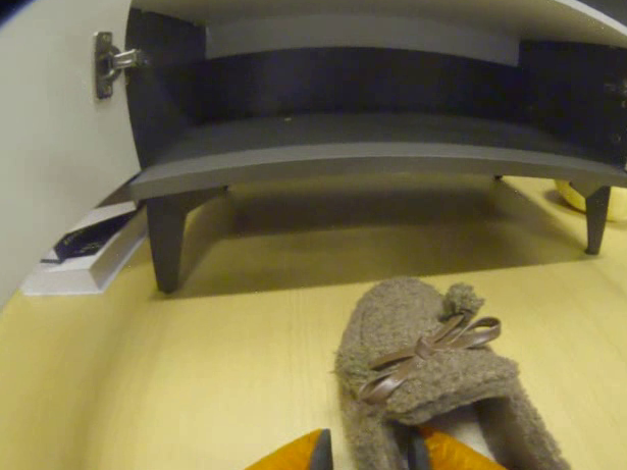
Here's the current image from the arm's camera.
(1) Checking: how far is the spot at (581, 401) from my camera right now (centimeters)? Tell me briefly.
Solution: The spot at (581, 401) sits 14.1 cm from the camera.
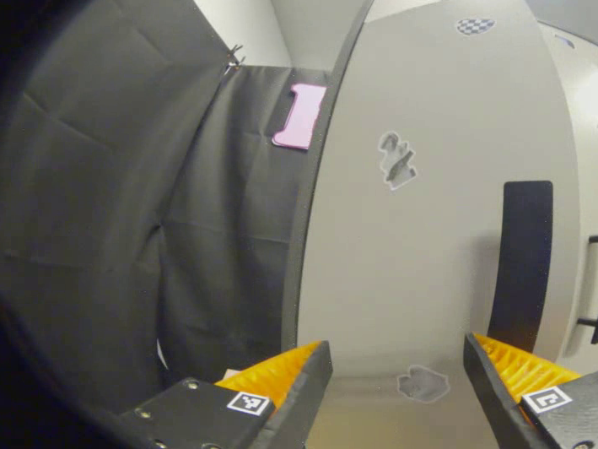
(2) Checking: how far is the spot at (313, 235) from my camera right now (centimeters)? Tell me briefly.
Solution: The spot at (313, 235) sits 31.6 cm from the camera.
